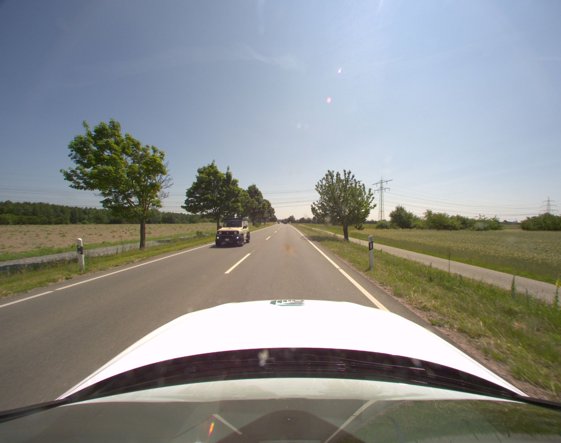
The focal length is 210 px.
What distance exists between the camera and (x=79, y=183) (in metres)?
12.8

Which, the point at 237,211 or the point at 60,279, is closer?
the point at 60,279

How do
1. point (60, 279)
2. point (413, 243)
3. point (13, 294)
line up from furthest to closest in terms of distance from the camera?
point (413, 243)
point (60, 279)
point (13, 294)

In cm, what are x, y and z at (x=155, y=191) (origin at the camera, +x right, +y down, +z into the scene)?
(-774, -171, 1256)

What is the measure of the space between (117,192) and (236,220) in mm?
7279

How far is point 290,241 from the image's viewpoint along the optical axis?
16.2 m

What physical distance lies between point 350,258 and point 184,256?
7100mm

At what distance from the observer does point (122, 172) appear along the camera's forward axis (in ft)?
41.1

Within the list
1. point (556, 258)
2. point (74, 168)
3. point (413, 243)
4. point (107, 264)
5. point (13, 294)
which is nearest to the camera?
point (13, 294)

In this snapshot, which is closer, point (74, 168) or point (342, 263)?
point (342, 263)

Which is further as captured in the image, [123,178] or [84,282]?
[123,178]

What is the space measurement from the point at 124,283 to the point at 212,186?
74.7 feet

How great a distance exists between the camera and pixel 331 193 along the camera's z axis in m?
18.4

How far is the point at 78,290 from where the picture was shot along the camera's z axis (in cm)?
476

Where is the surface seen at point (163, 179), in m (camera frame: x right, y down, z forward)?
(-7.99, -2.63, 13.85)

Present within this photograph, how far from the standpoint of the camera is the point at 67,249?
16086 mm

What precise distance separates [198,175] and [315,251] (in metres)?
22.4

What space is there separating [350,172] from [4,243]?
35323 millimetres

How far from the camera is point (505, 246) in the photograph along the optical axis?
14711 millimetres

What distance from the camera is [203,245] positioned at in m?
13.7

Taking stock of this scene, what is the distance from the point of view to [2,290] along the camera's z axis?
193 inches

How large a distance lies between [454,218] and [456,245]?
3841cm

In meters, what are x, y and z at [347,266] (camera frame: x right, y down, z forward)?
(2.08, 1.50, 6.90)
